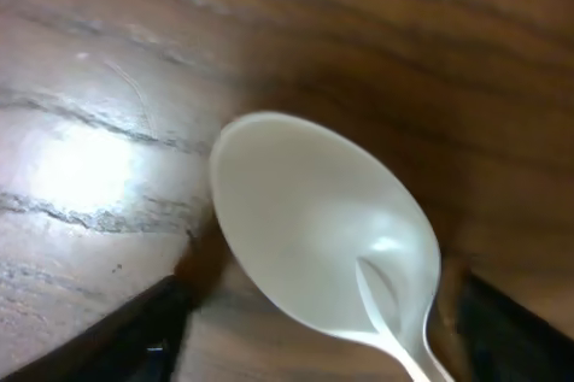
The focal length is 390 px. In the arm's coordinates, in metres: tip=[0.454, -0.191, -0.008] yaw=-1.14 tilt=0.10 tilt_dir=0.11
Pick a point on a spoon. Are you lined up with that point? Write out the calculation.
Spoon: at (318, 225)
Spot straight below the gripper: (312, 307)
Error right in the image: about 0.001 m
Error up in the image: about 0.025 m
Image right, in the arm's axes = (cos(yaw), sin(yaw)) = (cos(-1.14), sin(-1.14)) = (0.418, -0.909)
Image up, in the arm's axes = (-sin(yaw), cos(yaw)) = (0.909, 0.418)
Move = error right * image right + error up * image up = 0.001 * (0.418, -0.909) + 0.025 * (0.909, 0.418) = (0.023, 0.010) m
New position = tip + move = (0.454, -0.191) + (0.023, 0.010) = (0.477, -0.181) m
Length of the move = sqrt(0.023^2 + 0.010^2) = 0.025 m
Lined up (within 0.02 m)? 0.025 >= 0.02, so no
